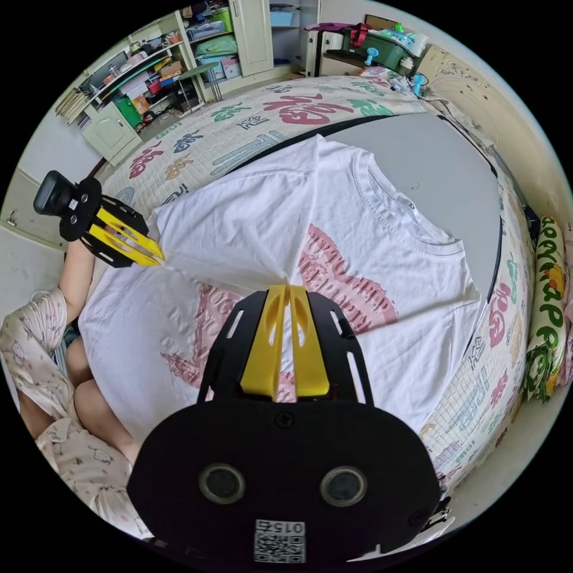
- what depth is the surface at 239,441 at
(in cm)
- 3.8cm
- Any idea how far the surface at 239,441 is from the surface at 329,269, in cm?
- 20.3cm
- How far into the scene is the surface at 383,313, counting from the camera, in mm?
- 201mm
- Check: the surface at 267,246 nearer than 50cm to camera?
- Yes
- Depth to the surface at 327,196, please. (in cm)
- 22.5cm
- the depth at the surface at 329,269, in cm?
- 21.2cm
